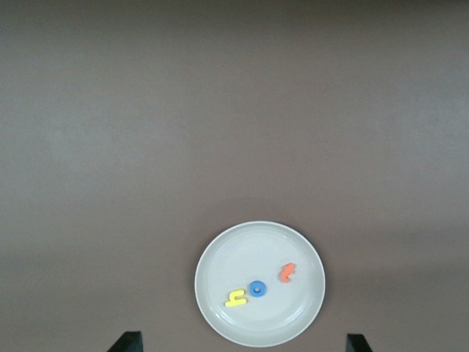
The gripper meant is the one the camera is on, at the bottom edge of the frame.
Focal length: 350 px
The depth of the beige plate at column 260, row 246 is 53.5 centimeters.
